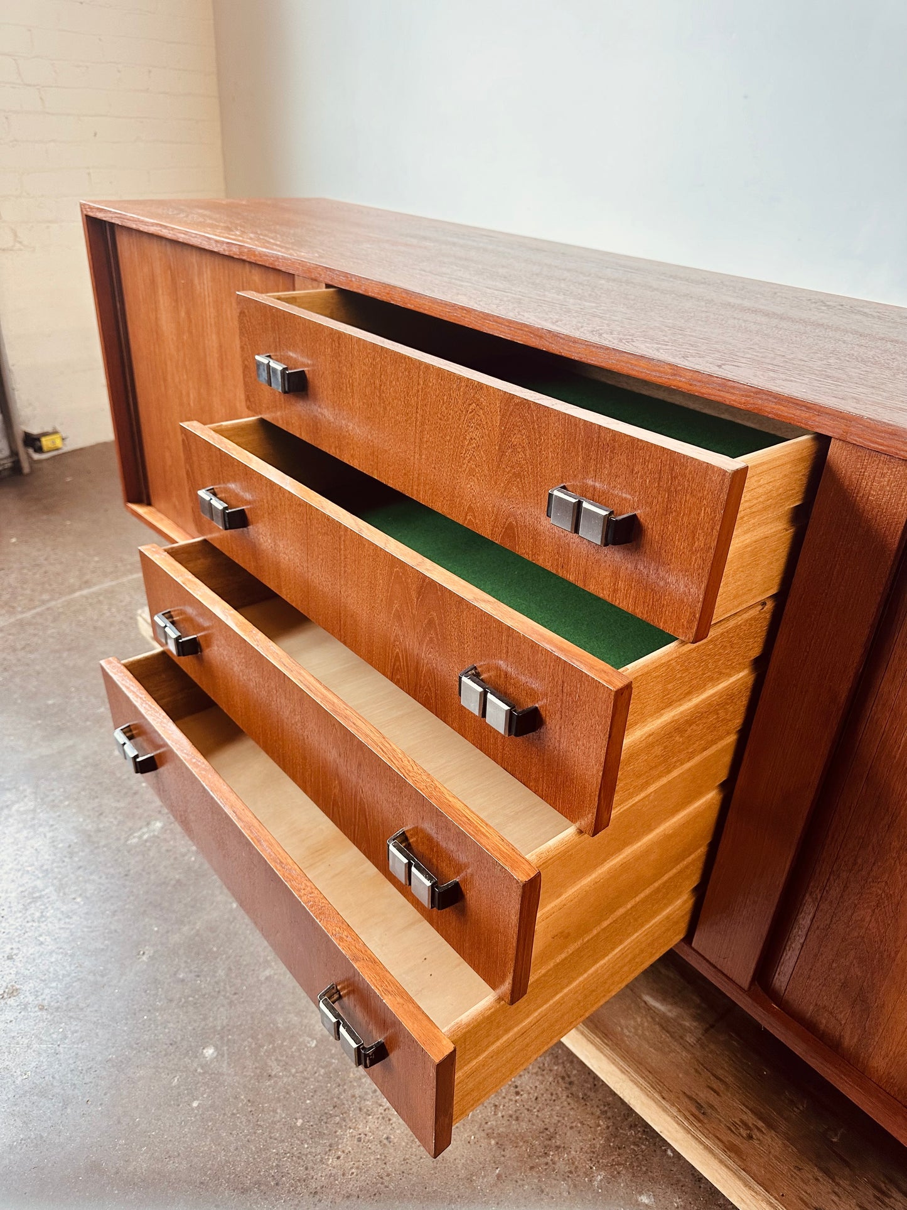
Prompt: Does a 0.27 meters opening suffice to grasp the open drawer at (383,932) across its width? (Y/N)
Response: N

